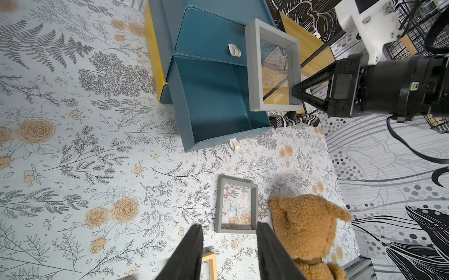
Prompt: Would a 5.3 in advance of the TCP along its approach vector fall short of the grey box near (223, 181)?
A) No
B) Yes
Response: B) Yes

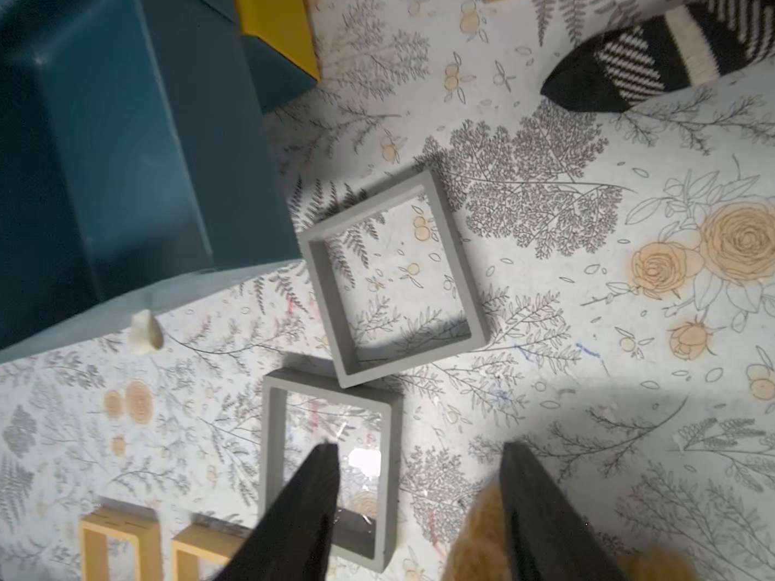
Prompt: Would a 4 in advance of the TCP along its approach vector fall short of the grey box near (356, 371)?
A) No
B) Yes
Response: B) Yes

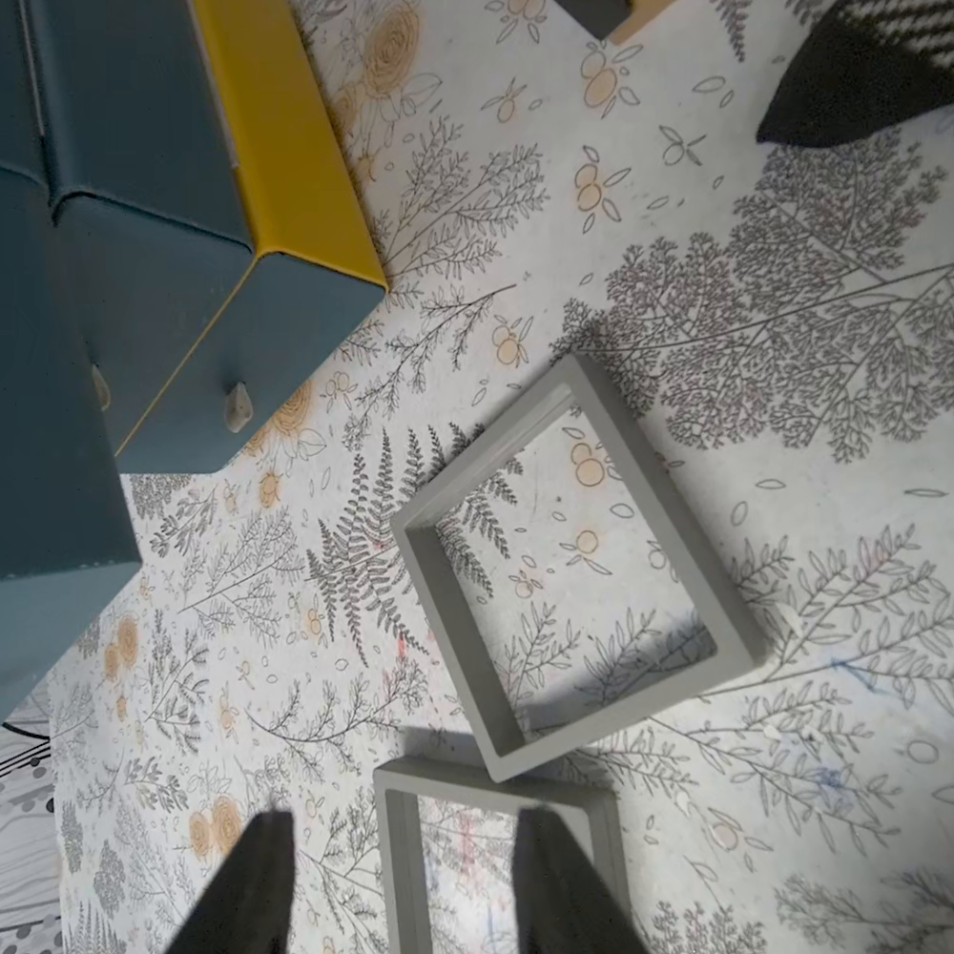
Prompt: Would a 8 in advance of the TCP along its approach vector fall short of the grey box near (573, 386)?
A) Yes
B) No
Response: B) No

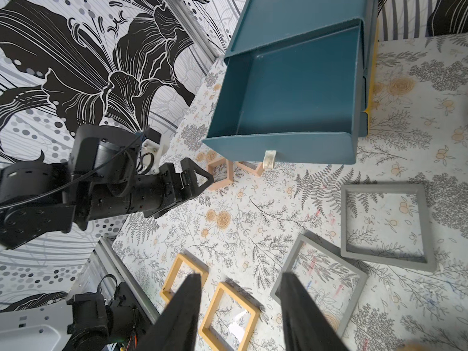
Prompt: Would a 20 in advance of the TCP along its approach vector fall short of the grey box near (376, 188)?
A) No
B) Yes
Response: A) No

